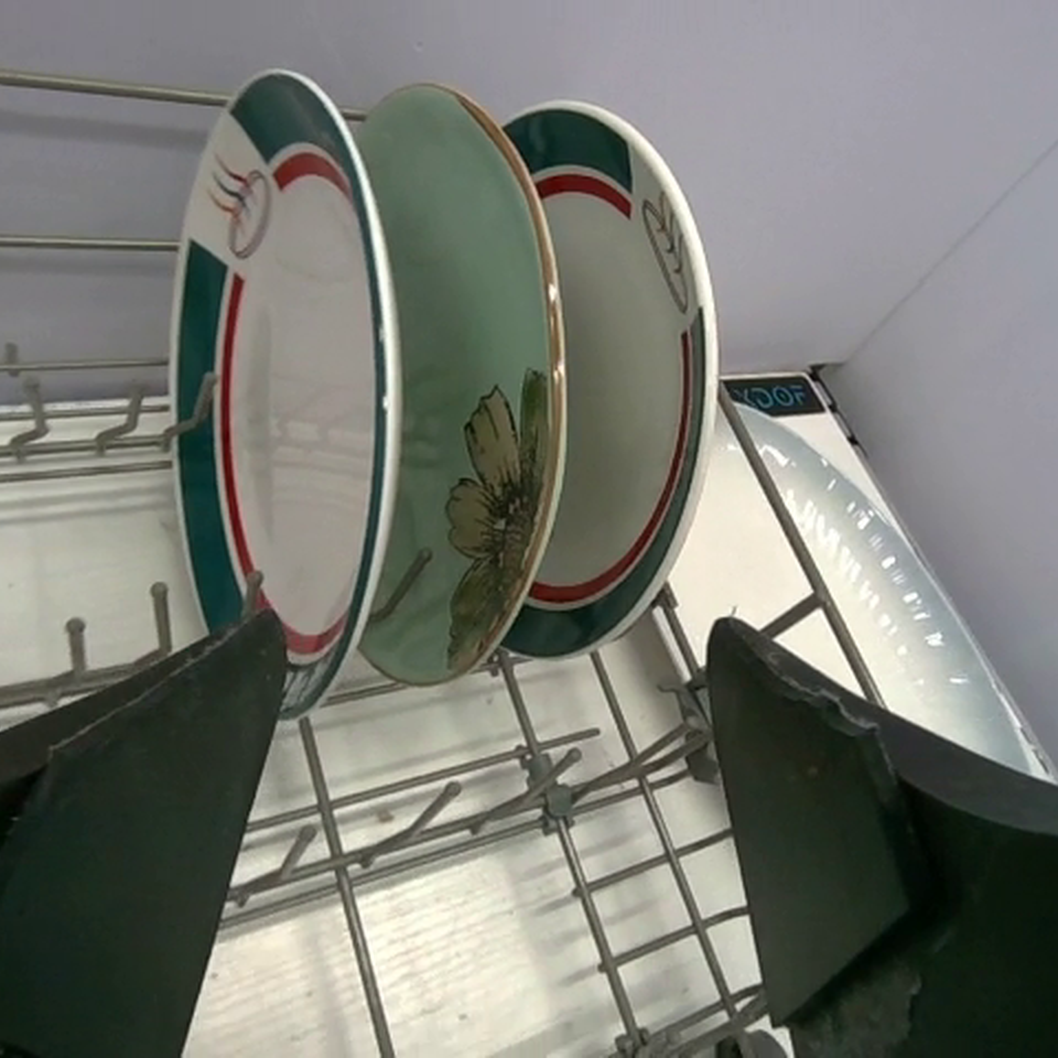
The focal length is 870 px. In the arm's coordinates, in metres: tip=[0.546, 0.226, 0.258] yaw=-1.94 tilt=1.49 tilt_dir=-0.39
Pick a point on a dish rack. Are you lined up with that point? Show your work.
Dish rack: pixel (393, 849)
Going straight down, the gripper lands at: (334, 886)
Error right in the image ~ 0.020 m
Error up in the image ~ 0.016 m
Image right, in the arm's axes = (cos(yaw), sin(yaw)) = (cos(-1.94), sin(-1.94)) = (-0.361, -0.933)
Image up, in the arm's axes = (-sin(yaw), cos(yaw)) = (0.933, -0.361)
Move = error right * image right + error up * image up = 0.020 * (-0.361, -0.933) + 0.016 * (0.933, -0.361) = (0.008, -0.024) m
New position = tip + move = (0.546, 0.226) + (0.008, -0.024) = (0.554, 0.202) m
Distance to move = sqrt(0.008**2 + (-0.024)**2) = 0.025 m
Lined up (within 0.02 m)? 0.025 >= 0.02, so no
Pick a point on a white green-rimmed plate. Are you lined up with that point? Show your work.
White green-rimmed plate: pixel (287, 318)
Going straight down, the gripper lands at: (334, 886)
Error right in the image ~ -0.052 m
Error up in the image ~ 0.158 m
Image right, in the arm's axes = (cos(yaw), sin(yaw)) = (cos(-1.94), sin(-1.94)) = (-0.361, -0.933)
Image up, in the arm's axes = (-sin(yaw), cos(yaw)) = (0.933, -0.361)
Move = error right * image right + error up * image up = -0.052 * (-0.361, -0.933) + 0.158 * (0.933, -0.361) = (0.166, -0.009) m
New position = tip + move = (0.546, 0.226) + (0.166, -0.009) = (0.712, 0.217) m
Distance to move = sqrt(0.166**2 + (-0.009)**2) = 0.166 m
Lined up (within 0.02 m)? 0.166 >= 0.02, so no
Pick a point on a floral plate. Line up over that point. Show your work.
Floral plate: pixel (463, 214)
Going straight down, the gripper lands at: (334, 886)
Error right in the image ~ -0.006 m, ignoring height (the point only appears right of the landing spot because of the viewpoint)
Error up in the image ~ 0.155 m
Image right, in the arm's axes = (cos(yaw), sin(yaw)) = (cos(-1.94), sin(-1.94)) = (-0.361, -0.933)
Image up, in the arm's axes = (-sin(yaw), cos(yaw)) = (0.933, -0.361)
Move = error right * image right + error up * image up = -0.006 * (-0.361, -0.933) + 0.155 * (0.933, -0.361) = (0.147, -0.050) m
New position = tip + move = (0.546, 0.226) + (0.147, -0.050) = (0.693, 0.176) m
Distance to move = sqrt(0.147**2 + (-0.050)**2) = 0.155 m
Lined up before the move (within 0.02 m)? 0.155 >= 0.02, so no
